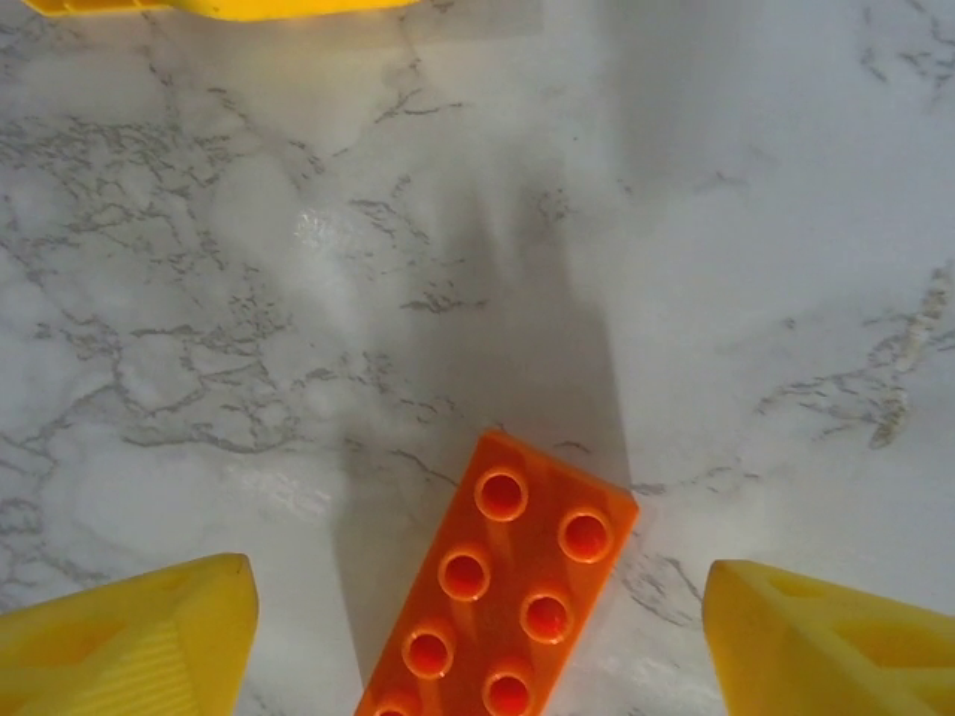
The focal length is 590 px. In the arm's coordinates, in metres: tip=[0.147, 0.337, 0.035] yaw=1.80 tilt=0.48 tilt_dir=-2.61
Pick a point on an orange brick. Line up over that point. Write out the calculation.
Orange brick: pixel (528, 543)
Spot straight below the gripper: (490, 568)
Gap right in the image ≈ 0.007 m
Gap up in the image ≈ 0.004 m
Image right, in the arm's axes = (cos(yaw), sin(yaw)) = (cos(1.80), sin(1.80)) = (-0.227, 0.974)
Image up, in the arm's axes = (-sin(yaw), cos(yaw)) = (-0.974, -0.227)
Move = gap right * image right + gap up * image up = 0.007 * (-0.227, 0.974) + 0.004 * (-0.974, -0.227) = (-0.005, 0.006) m
Goal = tip + move = (0.147, 0.337) + (-0.005, 0.006) = (0.142, 0.343) m
Length of the move = sqrt((-0.005)^2 + 0.006^2) = 0.008 m
Lined up before moving (within 0.02 m)? 0.008 < 0.02, so yes
